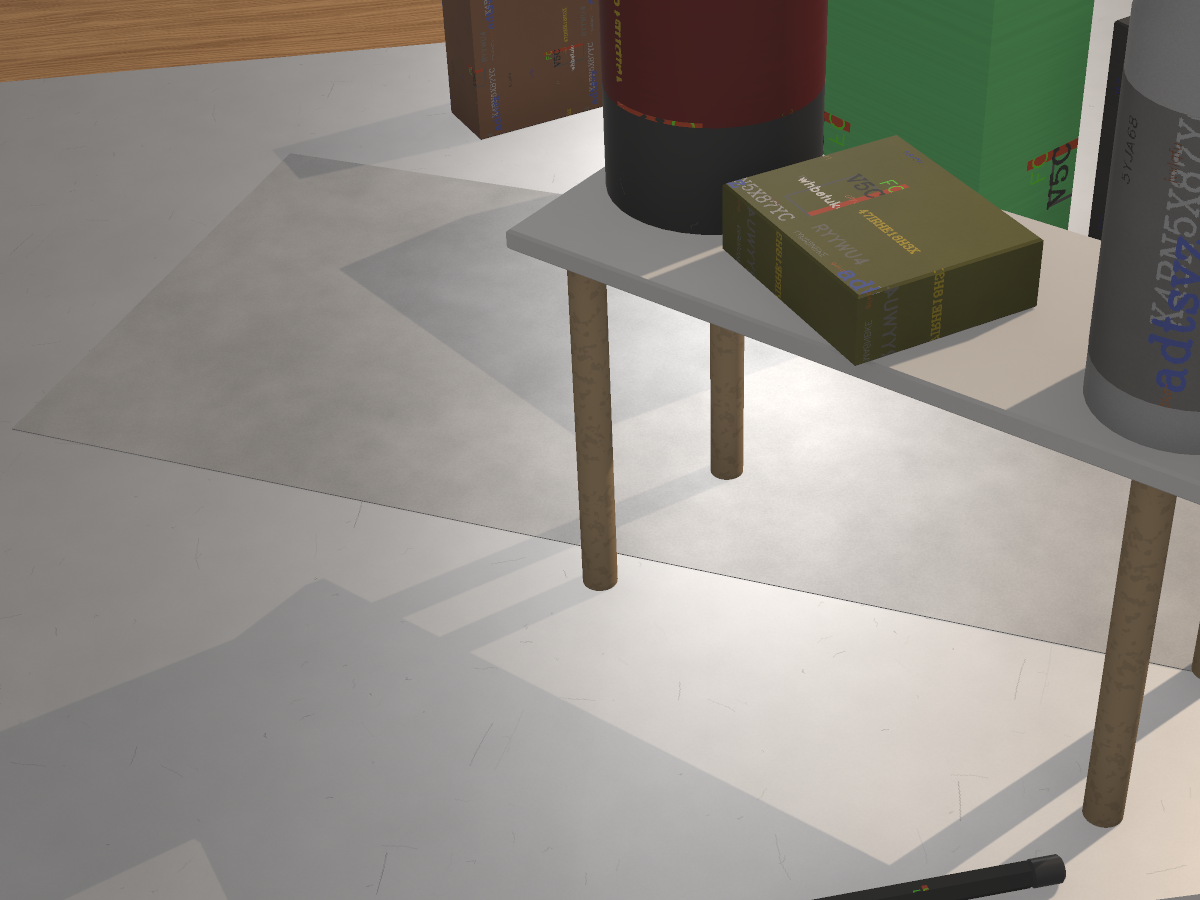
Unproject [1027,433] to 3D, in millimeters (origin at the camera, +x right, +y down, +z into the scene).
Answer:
(125, -5, 598)

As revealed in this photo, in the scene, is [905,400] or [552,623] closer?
[552,623]

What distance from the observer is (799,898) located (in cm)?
64.8

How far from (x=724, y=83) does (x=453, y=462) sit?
0.805ft

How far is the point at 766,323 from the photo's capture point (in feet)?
2.110

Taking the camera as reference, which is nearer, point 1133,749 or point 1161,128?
point 1161,128

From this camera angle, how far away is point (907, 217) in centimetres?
64.3

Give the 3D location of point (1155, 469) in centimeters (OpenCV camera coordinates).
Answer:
(15.7, 0.6, 57.6)

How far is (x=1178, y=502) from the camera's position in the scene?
80.4cm

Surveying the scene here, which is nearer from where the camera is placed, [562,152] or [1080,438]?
[1080,438]

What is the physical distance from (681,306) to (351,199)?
0.402 meters

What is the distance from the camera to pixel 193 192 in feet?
3.404

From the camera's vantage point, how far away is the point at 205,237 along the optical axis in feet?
3.279

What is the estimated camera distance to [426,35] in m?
2.618

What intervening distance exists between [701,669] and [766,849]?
0.089 metres

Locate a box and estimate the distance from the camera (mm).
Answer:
(880, 248), 628 mm

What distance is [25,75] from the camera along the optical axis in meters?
2.563

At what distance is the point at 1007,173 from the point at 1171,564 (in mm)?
218
